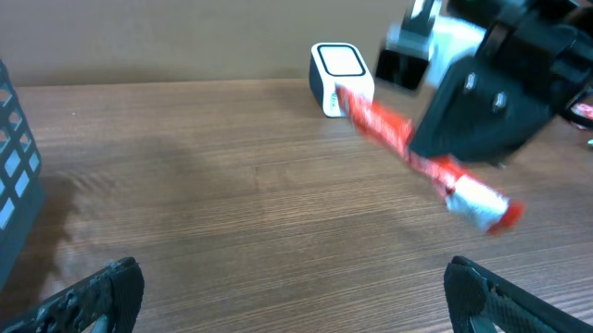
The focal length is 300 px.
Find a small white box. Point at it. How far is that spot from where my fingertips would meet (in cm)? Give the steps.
Where the fingertips would meet: pixel (294, 273), depth: about 9.5 cm
Small white box: pixel (338, 66), depth: about 49.9 cm
Ahead = object depth - fingertip depth = 49.9 - 9.5 = 40.4 cm
Right of the fingertips: about 7.0 cm
Down from the fingertips: about -20.2 cm
Straight-line distance = sqrt(ahead^2 + right^2 + down^2) = sqrt(40.4^2 + 7.0^2 + (-20.2)^2) = 45.7 cm
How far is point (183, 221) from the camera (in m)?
0.31
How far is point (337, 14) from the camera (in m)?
0.57
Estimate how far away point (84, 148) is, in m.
0.39
